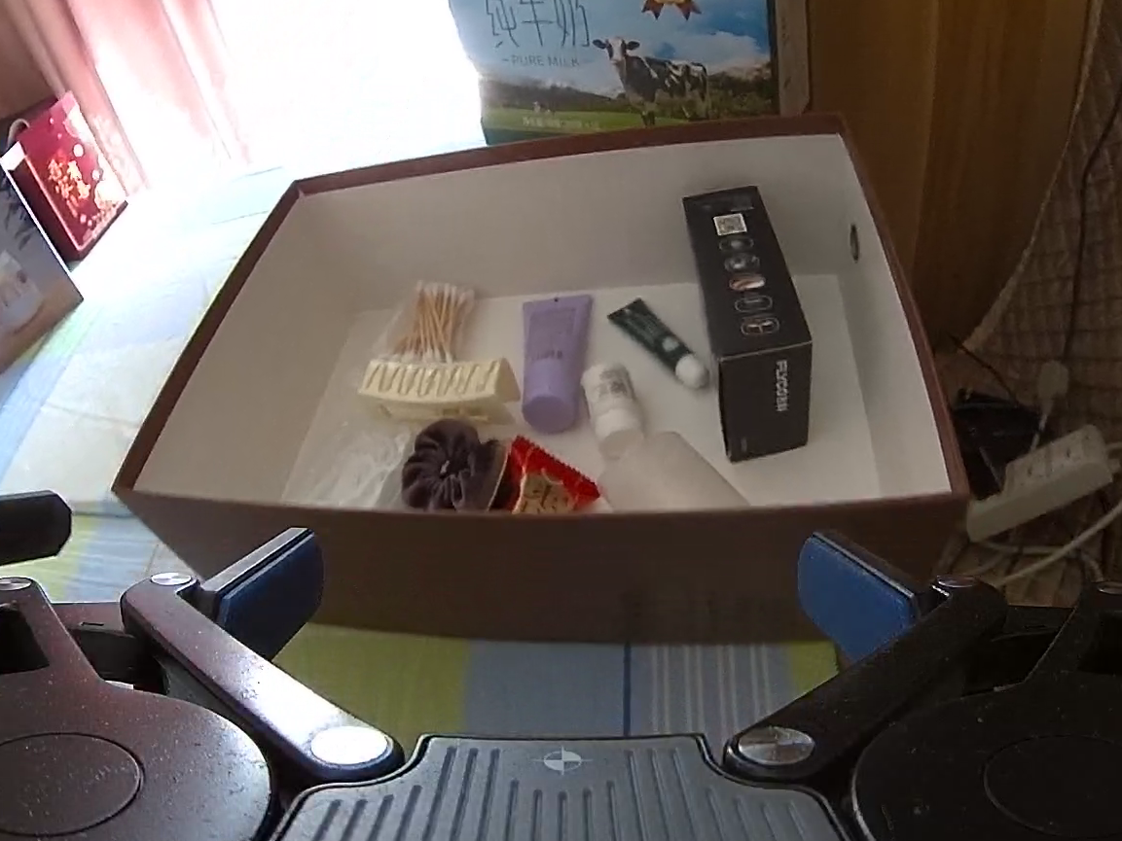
Does the black carton at (760,340) need to be pushed right or left to be horizontally centred in the photo? left
Compared to the purple tube, does the black carton at (760,340) lie to the left or the right in this wrist-camera image? right
At a 0.059 m opening, is the black carton at (760,340) too wide for the gripper fingers? no
